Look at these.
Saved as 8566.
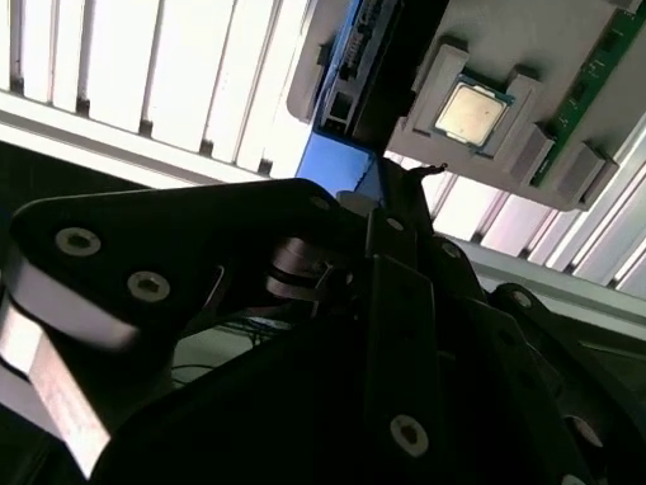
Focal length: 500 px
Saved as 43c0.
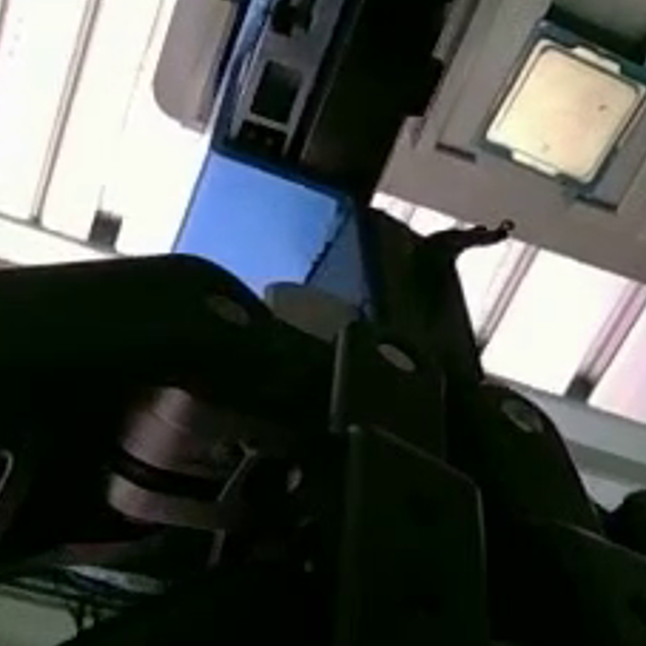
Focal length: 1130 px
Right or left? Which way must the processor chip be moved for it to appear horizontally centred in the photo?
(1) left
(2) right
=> (1)
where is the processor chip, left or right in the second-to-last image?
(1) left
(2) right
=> (2)
